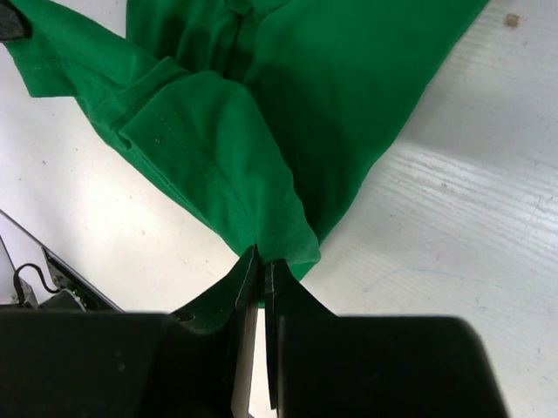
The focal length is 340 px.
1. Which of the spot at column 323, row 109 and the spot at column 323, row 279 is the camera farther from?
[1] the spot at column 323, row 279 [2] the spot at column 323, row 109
1
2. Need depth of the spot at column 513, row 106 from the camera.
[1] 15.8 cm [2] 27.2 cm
1
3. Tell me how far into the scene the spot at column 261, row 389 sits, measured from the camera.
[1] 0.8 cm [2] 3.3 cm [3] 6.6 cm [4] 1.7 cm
3
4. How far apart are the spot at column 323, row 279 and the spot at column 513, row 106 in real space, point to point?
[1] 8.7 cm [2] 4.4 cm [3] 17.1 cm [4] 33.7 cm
3
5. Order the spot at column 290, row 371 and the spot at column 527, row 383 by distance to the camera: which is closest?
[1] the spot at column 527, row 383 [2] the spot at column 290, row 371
2
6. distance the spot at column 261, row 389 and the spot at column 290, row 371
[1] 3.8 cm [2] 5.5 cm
1
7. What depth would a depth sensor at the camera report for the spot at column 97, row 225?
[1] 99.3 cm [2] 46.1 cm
2
